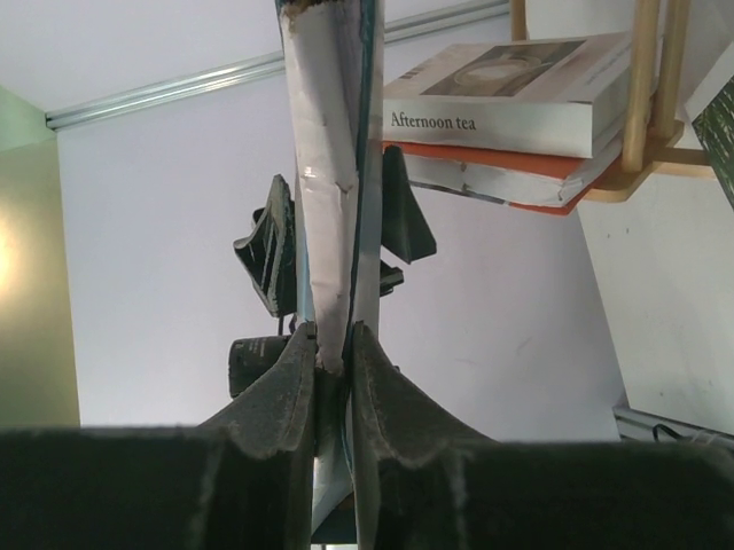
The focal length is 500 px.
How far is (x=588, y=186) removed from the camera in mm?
391

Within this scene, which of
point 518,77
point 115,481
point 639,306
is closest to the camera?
point 115,481

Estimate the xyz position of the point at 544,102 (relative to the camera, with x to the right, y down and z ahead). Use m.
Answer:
(0.129, -0.126, 0.368)

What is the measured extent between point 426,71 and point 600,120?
208 millimetres

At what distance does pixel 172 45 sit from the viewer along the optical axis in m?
0.85

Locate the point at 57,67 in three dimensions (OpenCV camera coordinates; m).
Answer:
(-0.549, -0.369, 0.841)

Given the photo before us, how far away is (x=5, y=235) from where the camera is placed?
4.296ft

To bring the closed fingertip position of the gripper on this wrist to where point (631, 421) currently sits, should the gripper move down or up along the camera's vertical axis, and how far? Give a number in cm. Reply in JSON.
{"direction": "down", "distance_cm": 19.6}

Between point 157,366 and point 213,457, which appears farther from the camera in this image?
point 157,366

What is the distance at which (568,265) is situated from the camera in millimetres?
847

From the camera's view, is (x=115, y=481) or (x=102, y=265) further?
(x=102, y=265)

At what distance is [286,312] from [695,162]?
1.111 feet

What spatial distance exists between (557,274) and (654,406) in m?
0.26

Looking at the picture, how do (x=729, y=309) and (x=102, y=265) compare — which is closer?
(x=729, y=309)

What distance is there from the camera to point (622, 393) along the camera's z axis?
808 millimetres

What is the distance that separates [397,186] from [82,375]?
839 mm

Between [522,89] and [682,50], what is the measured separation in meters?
0.13

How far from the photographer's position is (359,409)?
0.09m

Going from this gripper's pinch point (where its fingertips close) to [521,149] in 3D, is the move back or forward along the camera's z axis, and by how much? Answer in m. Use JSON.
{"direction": "forward", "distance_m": 0.248}

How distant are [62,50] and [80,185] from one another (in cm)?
25.1

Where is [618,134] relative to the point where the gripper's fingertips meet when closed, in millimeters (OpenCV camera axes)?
(205, -127, 245)

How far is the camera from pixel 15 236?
4.291 feet

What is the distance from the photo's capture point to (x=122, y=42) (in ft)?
2.69

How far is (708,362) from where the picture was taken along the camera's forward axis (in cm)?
51.2

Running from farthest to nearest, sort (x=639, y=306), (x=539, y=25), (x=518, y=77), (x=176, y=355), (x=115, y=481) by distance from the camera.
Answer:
1. (x=176, y=355)
2. (x=539, y=25)
3. (x=639, y=306)
4. (x=518, y=77)
5. (x=115, y=481)

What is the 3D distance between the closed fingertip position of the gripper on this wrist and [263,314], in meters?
0.75

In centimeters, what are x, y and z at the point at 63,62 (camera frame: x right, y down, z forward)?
(-53.5, -37.5, 83.7)
